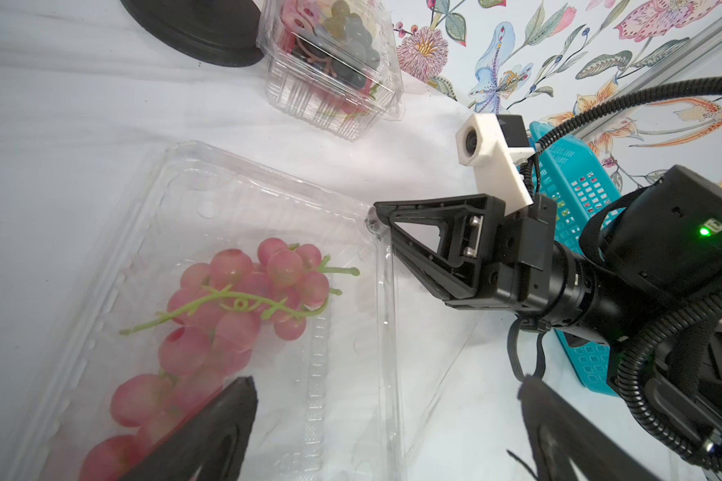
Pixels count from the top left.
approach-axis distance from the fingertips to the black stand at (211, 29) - 0.216 m
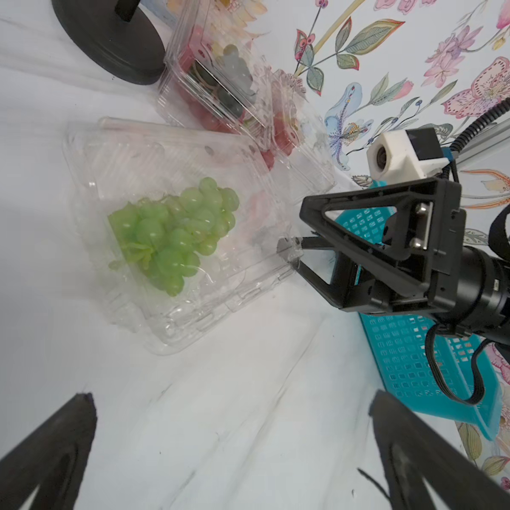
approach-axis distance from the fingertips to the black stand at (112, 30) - 0.264 m
